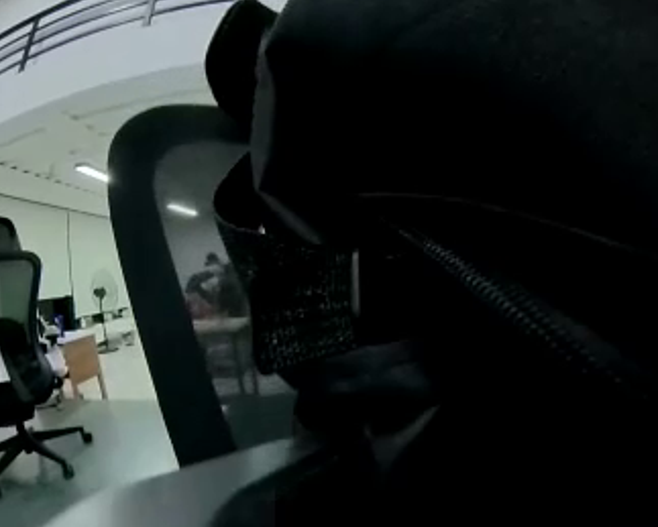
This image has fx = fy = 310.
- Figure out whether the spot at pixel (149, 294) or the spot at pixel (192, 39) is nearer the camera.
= spot at pixel (149, 294)
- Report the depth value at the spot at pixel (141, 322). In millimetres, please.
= 218
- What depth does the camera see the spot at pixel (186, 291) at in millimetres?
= 239
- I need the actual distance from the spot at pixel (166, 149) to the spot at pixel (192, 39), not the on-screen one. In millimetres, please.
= 2590
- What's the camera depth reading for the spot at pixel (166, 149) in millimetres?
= 265
